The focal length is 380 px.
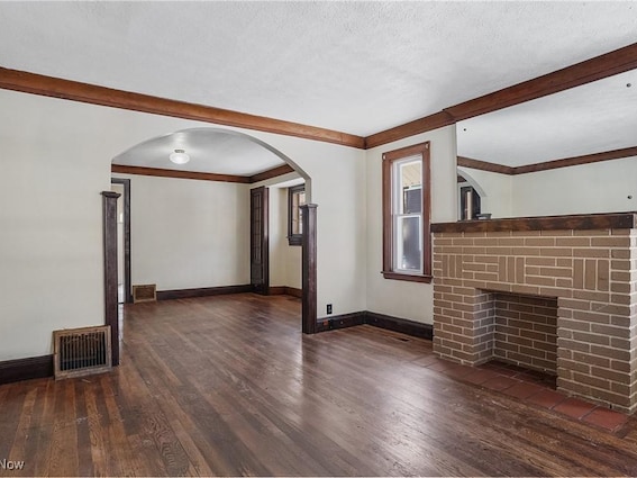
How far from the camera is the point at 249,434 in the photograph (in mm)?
2275

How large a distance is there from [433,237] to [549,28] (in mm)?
2177

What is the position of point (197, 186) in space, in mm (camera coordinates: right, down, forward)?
(-2487, -1083, 7847)

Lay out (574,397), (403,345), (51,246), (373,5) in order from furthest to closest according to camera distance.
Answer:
(403,345), (51,246), (574,397), (373,5)

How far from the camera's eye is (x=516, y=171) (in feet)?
11.5

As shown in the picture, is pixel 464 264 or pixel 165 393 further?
pixel 464 264

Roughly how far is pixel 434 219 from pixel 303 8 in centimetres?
272

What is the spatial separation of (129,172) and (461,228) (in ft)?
20.0

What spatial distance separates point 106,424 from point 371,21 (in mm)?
3038

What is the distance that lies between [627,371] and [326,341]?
2702mm

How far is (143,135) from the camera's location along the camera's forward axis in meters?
3.69

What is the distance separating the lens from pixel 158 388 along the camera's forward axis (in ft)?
9.82

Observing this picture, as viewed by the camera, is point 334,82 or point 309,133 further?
point 309,133

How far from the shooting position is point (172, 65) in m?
3.03

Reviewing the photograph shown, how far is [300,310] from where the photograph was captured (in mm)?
6260

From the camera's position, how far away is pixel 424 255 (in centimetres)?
443

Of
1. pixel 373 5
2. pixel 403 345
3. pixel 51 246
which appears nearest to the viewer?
pixel 373 5

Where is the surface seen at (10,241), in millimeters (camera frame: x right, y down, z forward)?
(-2509, 18, 3130)

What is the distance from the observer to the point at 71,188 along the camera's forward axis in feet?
11.1

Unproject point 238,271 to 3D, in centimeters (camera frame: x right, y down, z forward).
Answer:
(-174, 71, 836)

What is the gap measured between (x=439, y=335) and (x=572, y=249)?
1.46 metres

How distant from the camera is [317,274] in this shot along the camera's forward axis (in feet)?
15.8
